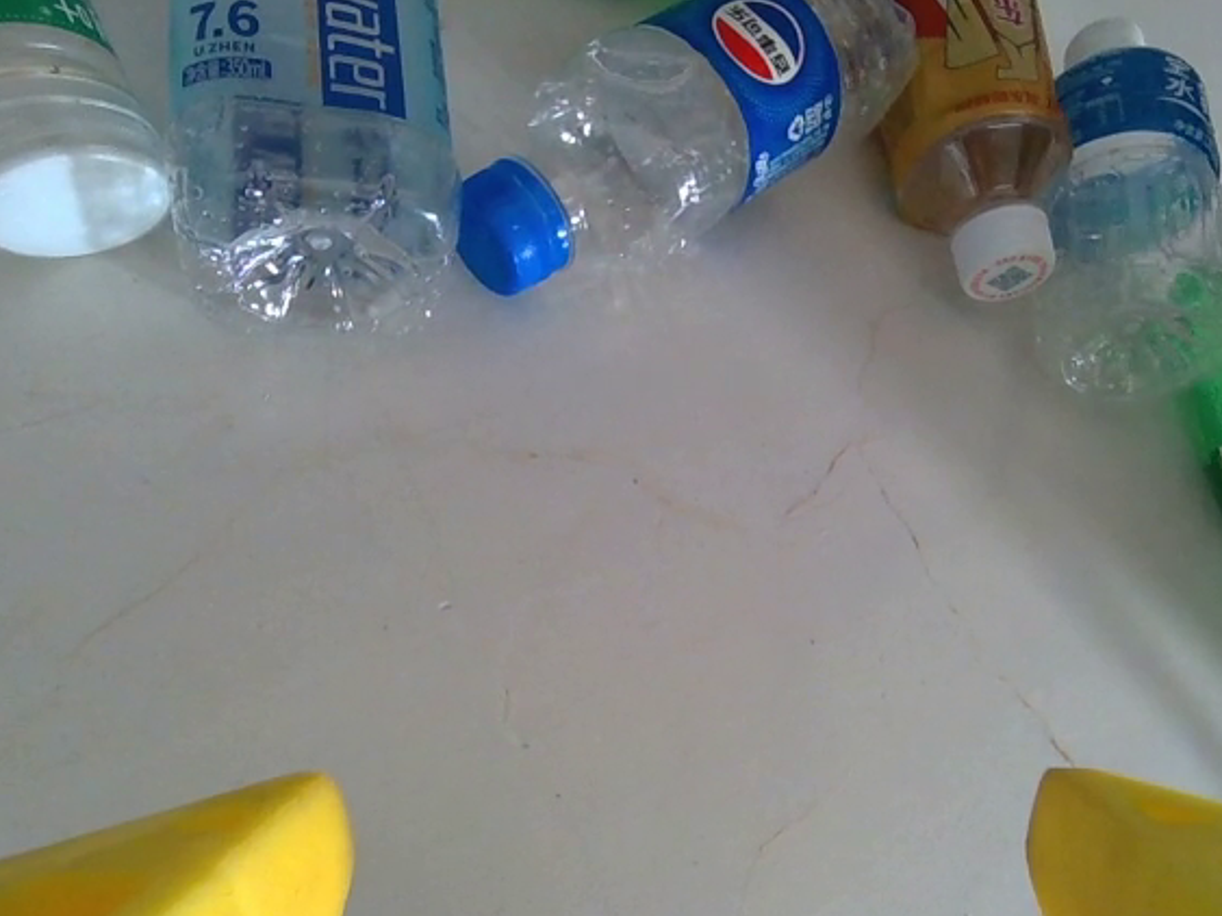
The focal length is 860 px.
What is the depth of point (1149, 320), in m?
0.278
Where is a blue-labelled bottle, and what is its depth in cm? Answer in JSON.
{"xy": [680, 113], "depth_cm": 21.4}
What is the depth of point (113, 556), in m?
0.174
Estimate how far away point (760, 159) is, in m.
0.231
